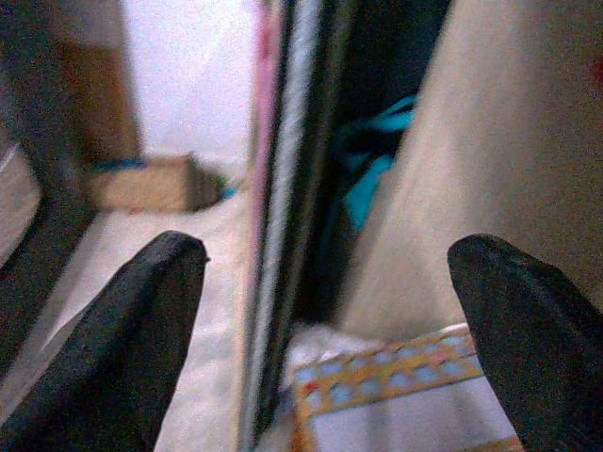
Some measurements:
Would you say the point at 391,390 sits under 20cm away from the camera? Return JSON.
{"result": false}
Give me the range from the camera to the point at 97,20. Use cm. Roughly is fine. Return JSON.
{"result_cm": 95}
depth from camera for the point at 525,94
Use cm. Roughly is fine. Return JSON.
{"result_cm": 36}
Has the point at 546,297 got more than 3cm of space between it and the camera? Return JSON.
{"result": true}
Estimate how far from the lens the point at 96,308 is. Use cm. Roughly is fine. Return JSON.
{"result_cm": 6}
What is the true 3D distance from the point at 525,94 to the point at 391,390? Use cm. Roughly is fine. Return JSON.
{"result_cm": 35}
